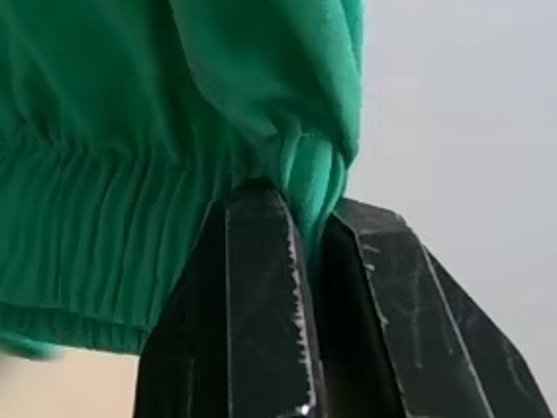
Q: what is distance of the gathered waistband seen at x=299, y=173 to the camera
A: Approximately 88 mm.
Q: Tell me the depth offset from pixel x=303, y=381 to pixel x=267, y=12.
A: Roughly 26 mm.
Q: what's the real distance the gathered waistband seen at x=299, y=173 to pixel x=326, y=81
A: 11 mm
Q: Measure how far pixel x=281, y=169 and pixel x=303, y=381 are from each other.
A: ~32 mm
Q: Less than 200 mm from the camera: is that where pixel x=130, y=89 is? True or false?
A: true
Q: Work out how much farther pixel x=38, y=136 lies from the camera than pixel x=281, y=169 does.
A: Pixel x=38, y=136 sits 41 mm further back.
